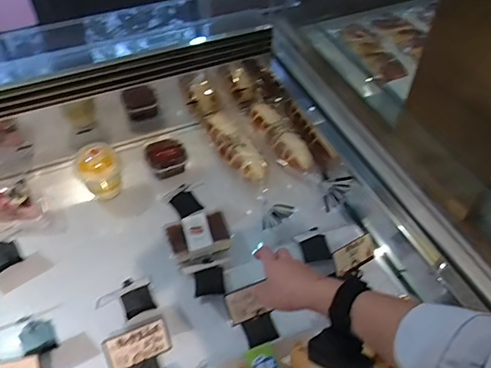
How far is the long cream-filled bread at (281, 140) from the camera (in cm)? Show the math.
Opposite edges: (253, 104), (309, 170)
Actual span ≈ 18.8 cm
Apparent span = √((309 - 253)² + (170 - 104)²) = 87 px
Focal length ≈ 470 px
Distance from the camera = focal length · actual span / apparent span = 470 · 18.8 / 87 = 101.6 cm
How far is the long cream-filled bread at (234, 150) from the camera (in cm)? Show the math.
Opposite edges: (206, 115), (262, 179)
Actual span ≈ 18.0 cm
Apparent span = √((262 - 206)² + (179 - 115)²) = 85 px
Distance from the camera = focal length · actual span / apparent span = 470 · 18.0 / 85 = 99.5 cm
